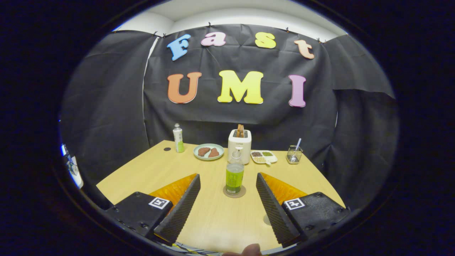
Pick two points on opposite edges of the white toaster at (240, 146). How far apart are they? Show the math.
Physical size ≈ 11.4 cm
Opposite edges: (227, 145), (250, 147)
Size in pixels = √((250 - 227)² + (147 - 145)²) = 23 px
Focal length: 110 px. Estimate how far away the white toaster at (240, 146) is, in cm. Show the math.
Depth = focal length · physical size / size in pixels = 110 · 11.4 / 23 = 54.5 cm
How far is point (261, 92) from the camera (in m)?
0.781
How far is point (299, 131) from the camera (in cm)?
80.1
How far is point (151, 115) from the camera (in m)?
0.872
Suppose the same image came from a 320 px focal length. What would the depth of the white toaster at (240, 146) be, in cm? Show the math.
Depth = focal length · physical size / size in pixels = 320 · 11.4 / 23 = 158.6 cm
